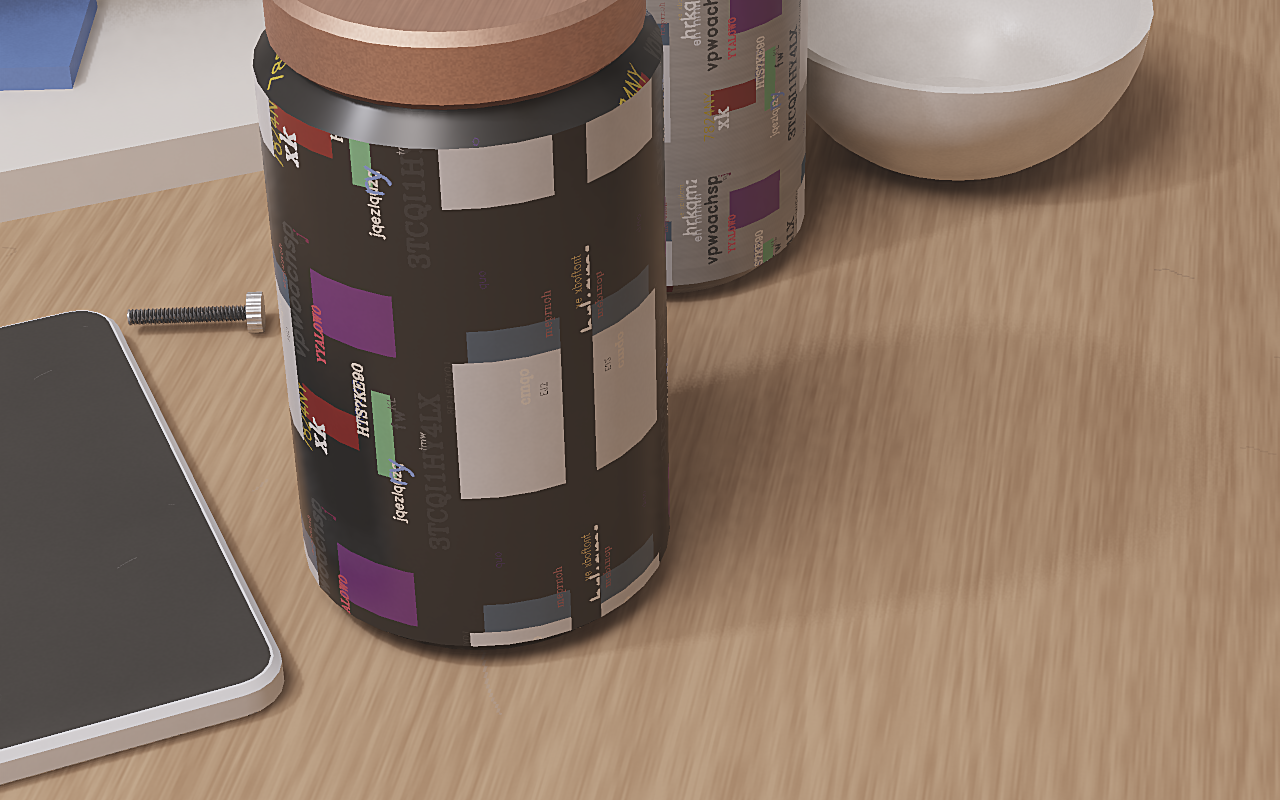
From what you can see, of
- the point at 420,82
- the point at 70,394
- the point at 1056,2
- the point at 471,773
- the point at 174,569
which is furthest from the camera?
the point at 1056,2

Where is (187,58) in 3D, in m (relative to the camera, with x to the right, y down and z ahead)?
(-0.118, -0.089, 0.734)

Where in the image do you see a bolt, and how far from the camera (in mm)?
(206,314), 647 mm

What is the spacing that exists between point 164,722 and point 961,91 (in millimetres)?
249

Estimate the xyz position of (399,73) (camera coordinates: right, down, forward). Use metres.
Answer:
(-0.041, -0.056, 0.479)

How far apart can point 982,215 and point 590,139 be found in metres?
0.217

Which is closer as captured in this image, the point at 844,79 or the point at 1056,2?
the point at 844,79

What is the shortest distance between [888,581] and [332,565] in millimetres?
113

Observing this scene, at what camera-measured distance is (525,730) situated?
0.535 m

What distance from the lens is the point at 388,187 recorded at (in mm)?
489

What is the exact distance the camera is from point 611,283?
51.3cm

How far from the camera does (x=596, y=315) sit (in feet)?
1.685

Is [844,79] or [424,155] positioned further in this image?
[844,79]

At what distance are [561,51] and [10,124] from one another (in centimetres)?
26.6

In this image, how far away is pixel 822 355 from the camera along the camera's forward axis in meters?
0.639

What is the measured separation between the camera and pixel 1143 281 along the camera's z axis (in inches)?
26.07

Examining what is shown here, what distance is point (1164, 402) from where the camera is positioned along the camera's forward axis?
621mm

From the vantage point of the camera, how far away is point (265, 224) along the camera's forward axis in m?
0.691
